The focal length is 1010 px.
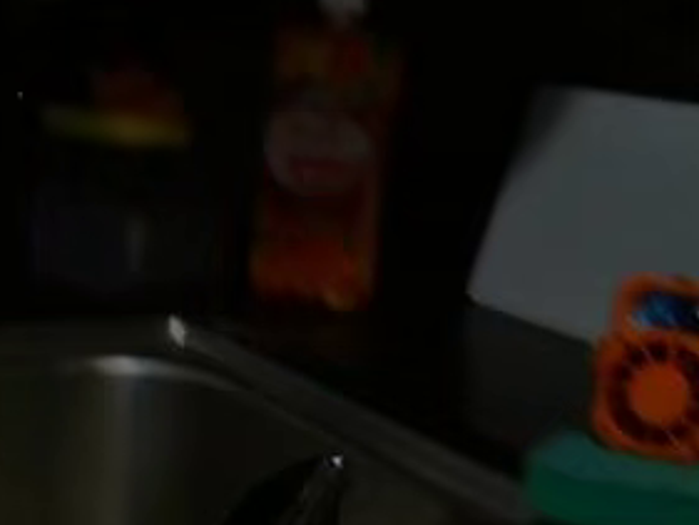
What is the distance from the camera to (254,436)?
0.638 m

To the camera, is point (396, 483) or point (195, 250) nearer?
point (396, 483)

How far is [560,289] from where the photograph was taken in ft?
2.561

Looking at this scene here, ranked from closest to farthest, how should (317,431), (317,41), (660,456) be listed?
(660,456)
(317,431)
(317,41)

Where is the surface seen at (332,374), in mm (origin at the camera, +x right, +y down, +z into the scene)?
(-10, 70, 641)

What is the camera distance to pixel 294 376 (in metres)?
0.642

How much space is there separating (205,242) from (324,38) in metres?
0.181

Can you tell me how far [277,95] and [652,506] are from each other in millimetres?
443

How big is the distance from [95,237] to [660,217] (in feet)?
1.348

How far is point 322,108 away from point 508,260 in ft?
0.682

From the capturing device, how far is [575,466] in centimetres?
43.2

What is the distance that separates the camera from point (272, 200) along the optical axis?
2.479 feet

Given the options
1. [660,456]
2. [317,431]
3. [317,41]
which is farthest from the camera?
[317,41]

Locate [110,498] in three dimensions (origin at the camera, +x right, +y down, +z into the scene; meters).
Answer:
(-0.157, 0.157, 0.687)

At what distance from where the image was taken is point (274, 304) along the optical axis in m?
0.771

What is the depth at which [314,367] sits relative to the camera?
25.77 inches

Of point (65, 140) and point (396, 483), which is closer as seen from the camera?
point (396, 483)

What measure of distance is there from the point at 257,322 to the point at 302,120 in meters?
0.148

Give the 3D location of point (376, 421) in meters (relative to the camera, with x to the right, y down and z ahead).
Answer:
(0.017, 0.092, 0.582)

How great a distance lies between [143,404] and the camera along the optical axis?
68.5cm

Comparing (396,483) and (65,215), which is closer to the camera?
(396,483)

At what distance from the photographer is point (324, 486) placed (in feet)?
0.337

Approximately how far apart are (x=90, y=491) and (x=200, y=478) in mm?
76
